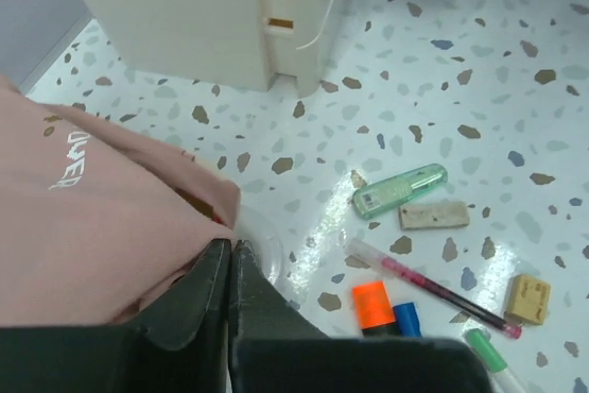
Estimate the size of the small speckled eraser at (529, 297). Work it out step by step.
Actual size ≈ 3.4 cm
Opposite edges: (524, 321), (534, 278)
Size in the image = √((534 - 524)² + (321 - 278)²) = 44 px
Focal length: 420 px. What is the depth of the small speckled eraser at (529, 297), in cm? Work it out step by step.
Distance from the camera = focal length · actual size / size in the image = 420 · 3.4 / 44 = 32.5 cm
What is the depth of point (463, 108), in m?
0.39
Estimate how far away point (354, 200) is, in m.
0.36
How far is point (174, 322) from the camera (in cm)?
7.7
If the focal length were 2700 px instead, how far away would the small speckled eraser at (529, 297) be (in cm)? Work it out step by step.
Distance from the camera = focal length · actual size / size in the image = 2700 · 3.4 / 44 = 208.6 cm
